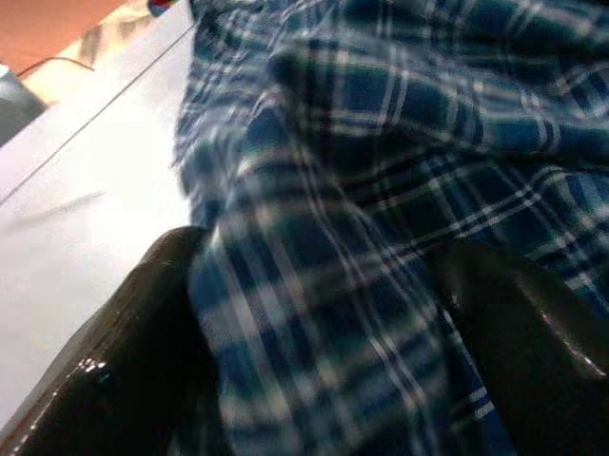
* **which nearer the spot at [77, 347] vs the spot at [583, 295]:** spot at [77, 347]
* **the spot at [494, 402] distance from viewpoint (cm):** 7
* **camera-to-spot at [332, 302] distance (cm):** 7
* **greater camera distance (the spot at [379, 434], the spot at [466, 235]):** spot at [466, 235]
* **camera depth of the spot at [211, 167] (cm):** 10
